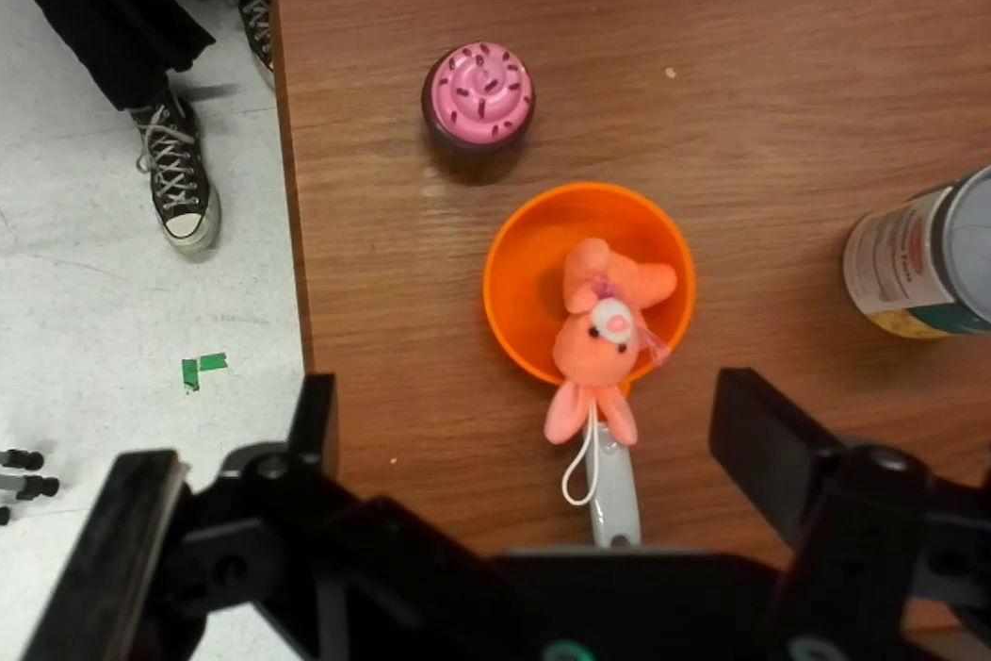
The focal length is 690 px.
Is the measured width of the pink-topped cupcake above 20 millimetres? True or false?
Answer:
True.
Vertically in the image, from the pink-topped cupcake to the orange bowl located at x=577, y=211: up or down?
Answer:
Down.
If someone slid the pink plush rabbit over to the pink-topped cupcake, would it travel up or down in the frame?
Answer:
Up.
